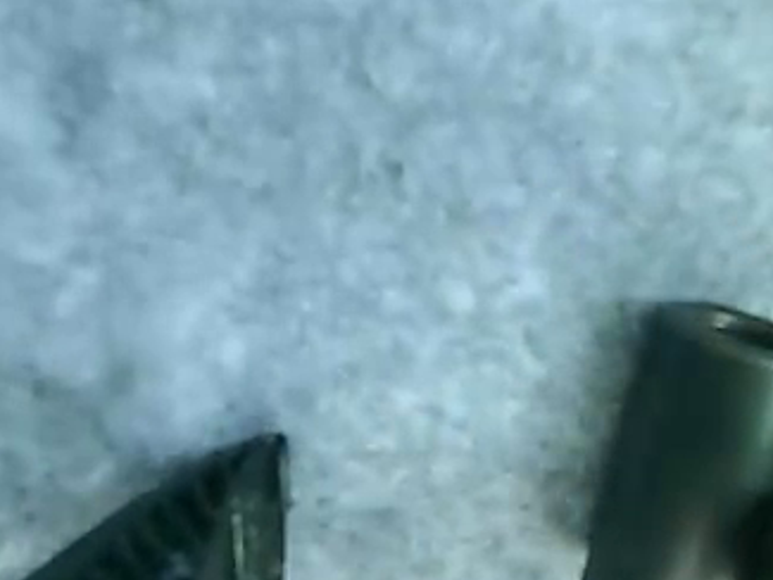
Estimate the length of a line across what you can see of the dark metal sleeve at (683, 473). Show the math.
True size ≈ 1.6 cm
Opposite edges: (612, 450), (766, 501)
Size in the image = √((766 - 612)² + (501 - 450)²) = 162 px
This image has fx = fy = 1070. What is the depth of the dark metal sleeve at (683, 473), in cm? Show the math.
Distance = focal length × true size / size in the image = 1070 × 1.6 / 162 = 10.6 cm
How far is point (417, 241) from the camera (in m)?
0.106
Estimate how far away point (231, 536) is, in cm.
10.2
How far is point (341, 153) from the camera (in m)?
0.102
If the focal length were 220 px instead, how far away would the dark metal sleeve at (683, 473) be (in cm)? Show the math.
Distance = focal length × true size / size in the image = 220 × 1.6 / 162 = 2.2 cm
